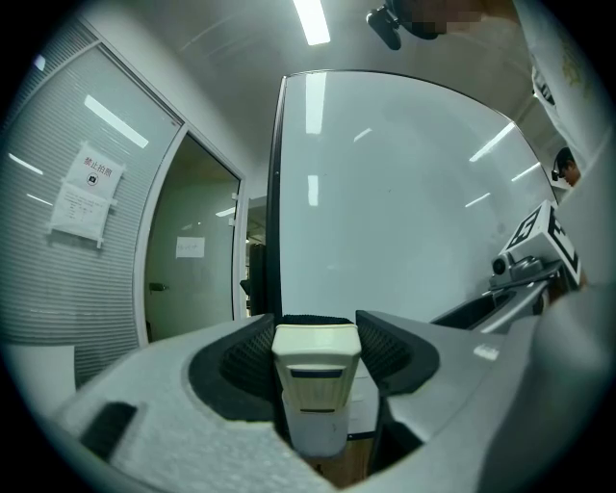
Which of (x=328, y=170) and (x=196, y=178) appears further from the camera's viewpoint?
(x=196, y=178)

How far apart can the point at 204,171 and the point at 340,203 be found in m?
1.64

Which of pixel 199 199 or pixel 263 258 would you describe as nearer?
pixel 263 258

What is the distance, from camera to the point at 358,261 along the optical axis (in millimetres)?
177

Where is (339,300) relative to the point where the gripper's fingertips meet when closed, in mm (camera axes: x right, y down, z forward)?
(27, 15, 61)

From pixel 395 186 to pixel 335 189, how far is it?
0.09 meters

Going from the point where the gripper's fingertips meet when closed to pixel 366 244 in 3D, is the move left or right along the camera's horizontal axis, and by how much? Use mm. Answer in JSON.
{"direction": "right", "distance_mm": 63}

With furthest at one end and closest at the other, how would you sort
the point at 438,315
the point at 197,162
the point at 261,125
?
the point at 261,125, the point at 197,162, the point at 438,315

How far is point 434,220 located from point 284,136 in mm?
292

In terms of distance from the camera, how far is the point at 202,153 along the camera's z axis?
3.618 feet

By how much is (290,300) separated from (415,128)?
38.6cm

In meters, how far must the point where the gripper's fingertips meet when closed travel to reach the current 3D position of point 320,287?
0.07

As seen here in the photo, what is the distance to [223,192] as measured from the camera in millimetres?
1457

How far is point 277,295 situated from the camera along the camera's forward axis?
0.581 feet

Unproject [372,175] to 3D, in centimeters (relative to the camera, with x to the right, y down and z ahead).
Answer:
(9.2, -10.5, 19.7)

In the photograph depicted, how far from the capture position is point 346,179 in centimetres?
20.1

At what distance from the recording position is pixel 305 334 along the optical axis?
0.234 ft

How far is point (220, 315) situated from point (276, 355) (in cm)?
175.6

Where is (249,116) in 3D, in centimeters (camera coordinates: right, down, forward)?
(-80.3, -169.9, 145.6)

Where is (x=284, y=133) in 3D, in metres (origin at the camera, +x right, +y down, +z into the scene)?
(-0.050, -0.216, 0.235)

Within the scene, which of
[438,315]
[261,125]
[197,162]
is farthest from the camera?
[261,125]

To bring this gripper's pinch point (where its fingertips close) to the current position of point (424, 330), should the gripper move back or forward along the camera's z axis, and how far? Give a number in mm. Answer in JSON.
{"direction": "back", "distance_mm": 56}

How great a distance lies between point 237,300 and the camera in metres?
1.43

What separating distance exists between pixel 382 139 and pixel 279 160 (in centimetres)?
18.5

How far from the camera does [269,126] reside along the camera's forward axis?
1.63 m

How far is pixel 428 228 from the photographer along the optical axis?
0.563ft
